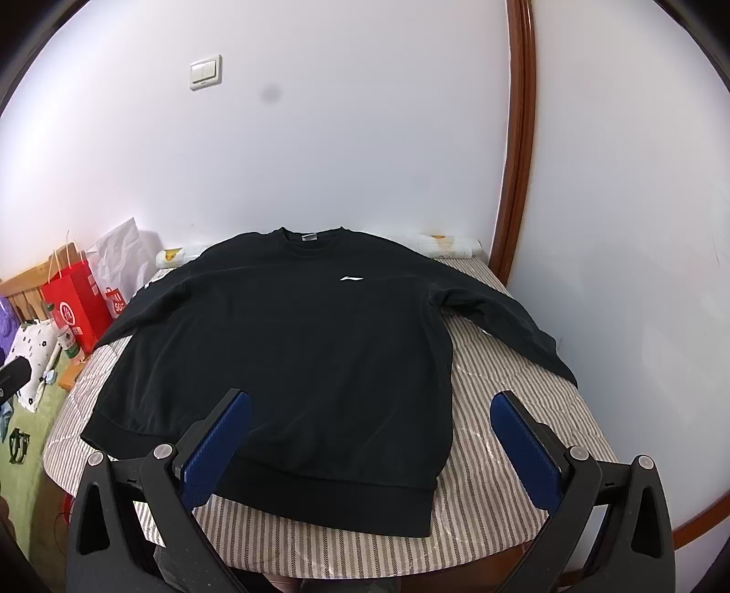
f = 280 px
which one is more distant point (575,221) or point (393,481)
(A) point (393,481) (B) point (575,221)
(B)
which one is more distant point (254,281) or point (278,422)
(A) point (278,422) (B) point (254,281)
(B)
which one is more distant point (346,221) or point (393,454)
(A) point (393,454) (B) point (346,221)
(B)
Work out how far point (339,512) is from the camera's viewpoint.
(A) 32.6 centimeters (B) 22.3 centimeters
(B)
I need the actual distance from point (393,454) to point (346,221), not the on-screen one.
(A) 15.0 centimeters (B) 58.9 centimeters (C) 29.8 centimeters
(B)
